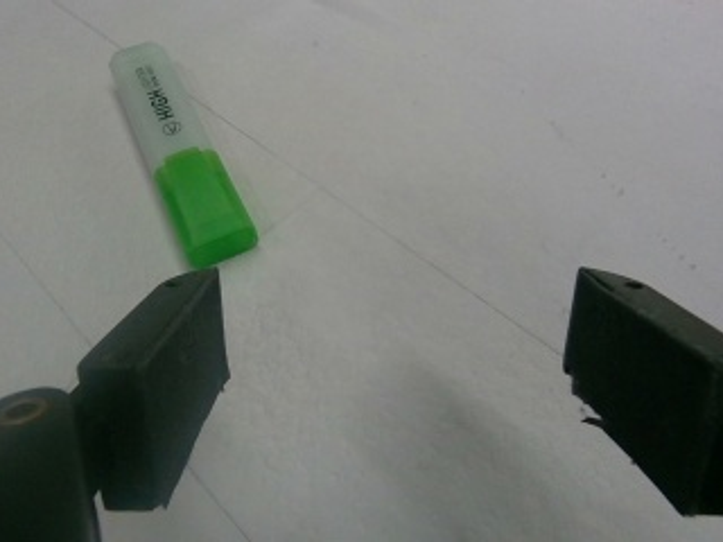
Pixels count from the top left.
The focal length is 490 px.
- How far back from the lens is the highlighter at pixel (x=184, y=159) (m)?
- 0.170m
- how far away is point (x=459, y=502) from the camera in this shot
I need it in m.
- 0.127m
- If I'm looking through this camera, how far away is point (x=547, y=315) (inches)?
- 6.1in
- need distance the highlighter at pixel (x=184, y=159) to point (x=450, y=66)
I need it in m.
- 0.126m
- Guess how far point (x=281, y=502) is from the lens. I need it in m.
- 0.126m
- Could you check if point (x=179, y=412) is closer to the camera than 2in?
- no
